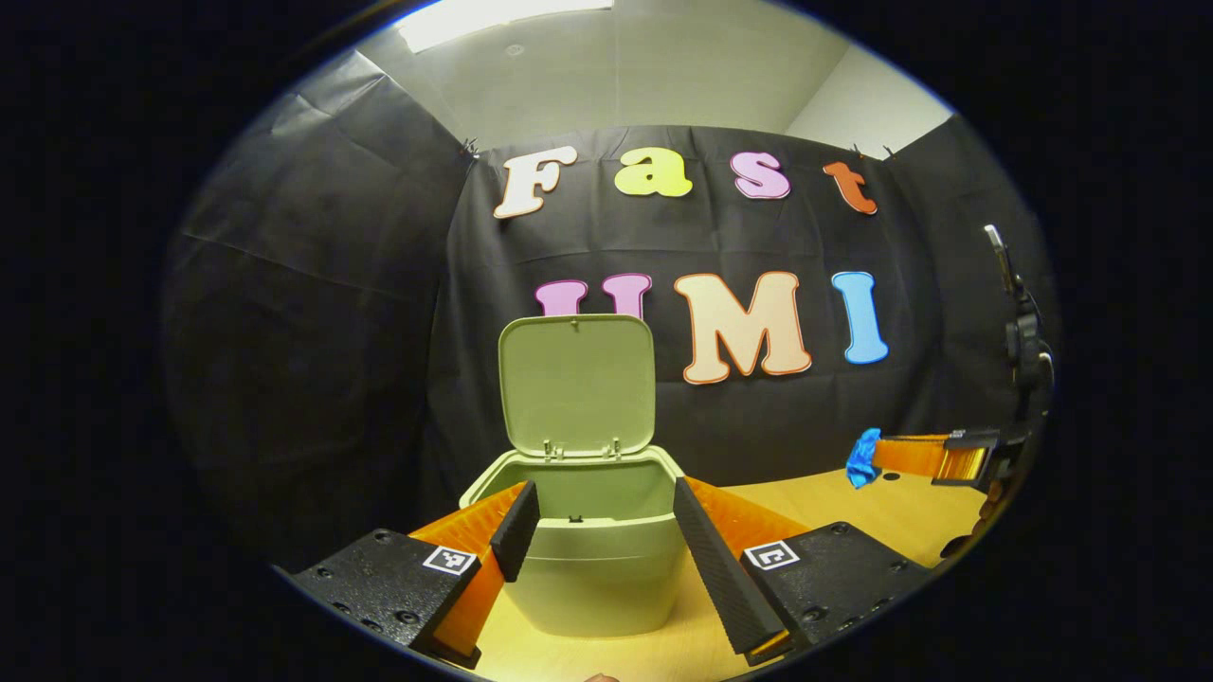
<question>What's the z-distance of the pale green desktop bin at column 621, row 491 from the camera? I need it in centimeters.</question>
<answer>36.0cm.</answer>
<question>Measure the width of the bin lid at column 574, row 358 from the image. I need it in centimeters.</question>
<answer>Close to 19.3cm.</answer>
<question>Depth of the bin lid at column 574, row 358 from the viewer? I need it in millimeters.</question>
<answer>Roughly 361mm from the viewpoint.</answer>
